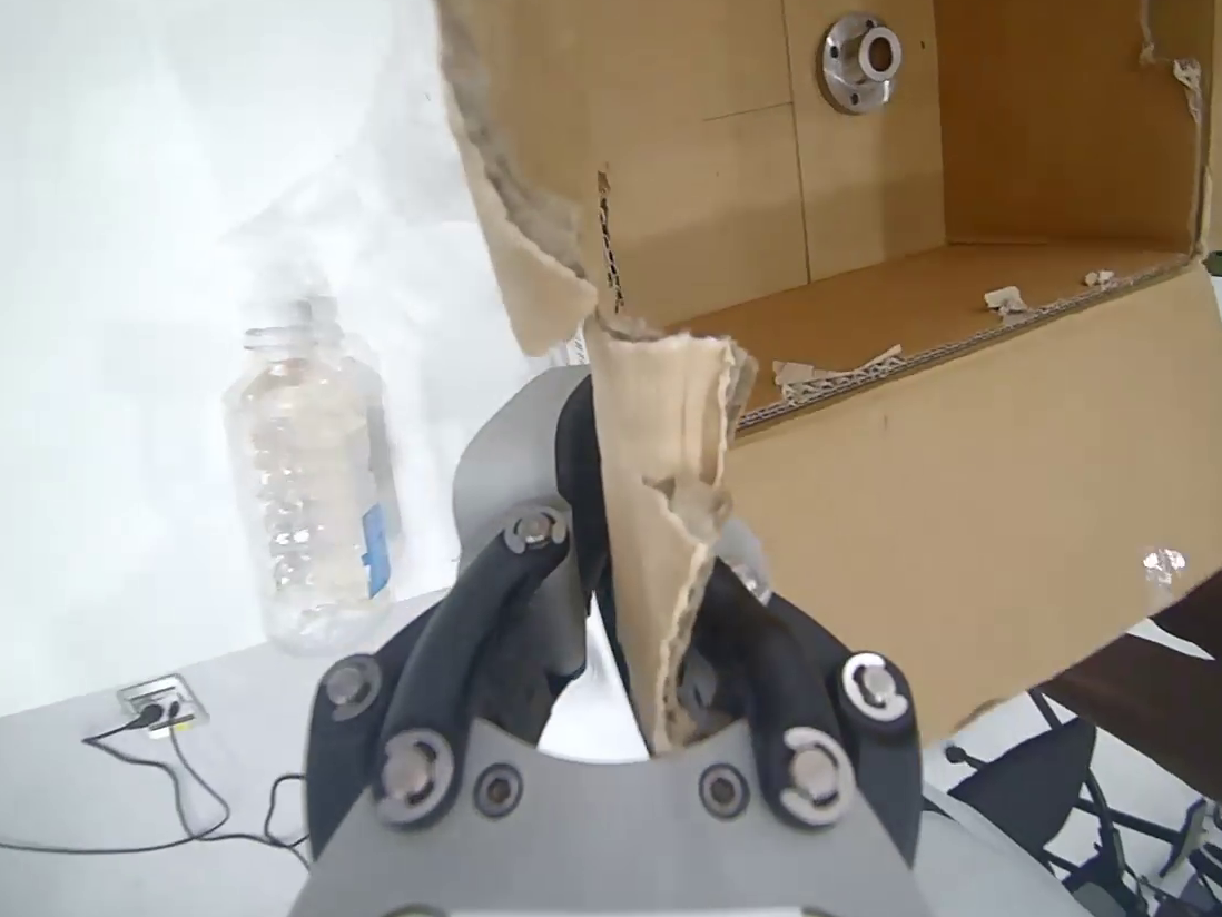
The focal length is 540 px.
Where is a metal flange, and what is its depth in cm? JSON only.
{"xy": [864, 63], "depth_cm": 30.5}
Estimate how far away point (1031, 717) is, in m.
1.379
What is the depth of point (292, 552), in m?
0.267
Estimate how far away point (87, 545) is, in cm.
27.9
